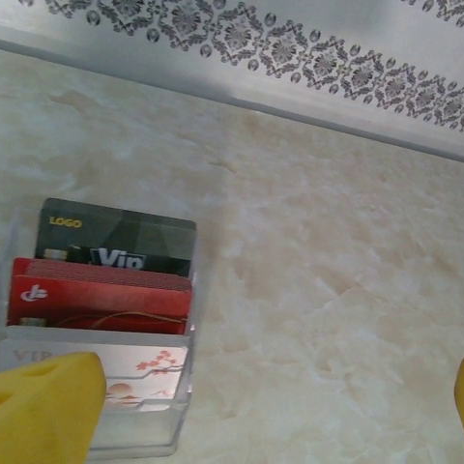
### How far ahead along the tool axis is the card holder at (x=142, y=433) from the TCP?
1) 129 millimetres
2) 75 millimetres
2

